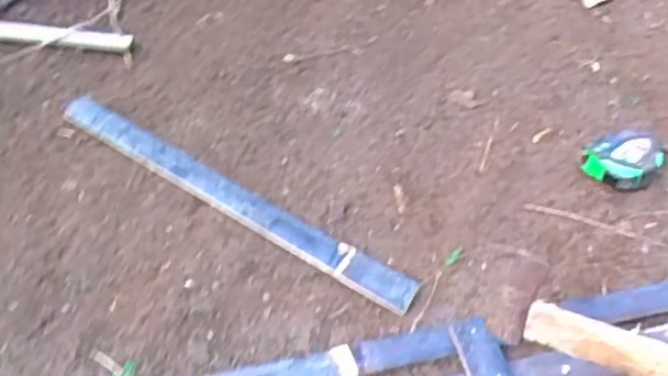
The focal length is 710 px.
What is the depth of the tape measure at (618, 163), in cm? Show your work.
Endpoints: (580, 162), (665, 162)
True size ≈ 9.7 cm
Size in the image = 665 − 580 = 85 px
Depth = focal length × true size ÷ size in the image = 710 × 9.7 ÷ 85 = 81.0 cm
